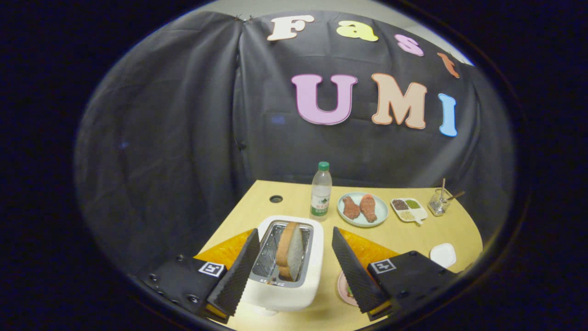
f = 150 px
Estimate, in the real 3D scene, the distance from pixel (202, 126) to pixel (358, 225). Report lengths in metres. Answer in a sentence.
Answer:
Taking depth into account, pixel (202, 126) and pixel (358, 225) are 0.834 metres apart.
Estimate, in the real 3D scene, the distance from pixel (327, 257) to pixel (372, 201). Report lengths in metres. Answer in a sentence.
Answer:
Taking depth into account, pixel (327, 257) and pixel (372, 201) are 0.335 metres apart.
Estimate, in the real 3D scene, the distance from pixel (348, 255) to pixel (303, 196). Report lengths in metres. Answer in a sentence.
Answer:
Taking depth into account, pixel (348, 255) and pixel (303, 196) are 0.578 metres apart.
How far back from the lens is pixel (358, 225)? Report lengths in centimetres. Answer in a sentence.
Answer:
The estimated depth of pixel (358, 225) from the camera is 45.2 centimetres.
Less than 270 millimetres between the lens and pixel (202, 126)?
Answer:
nope
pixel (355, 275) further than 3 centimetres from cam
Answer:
yep
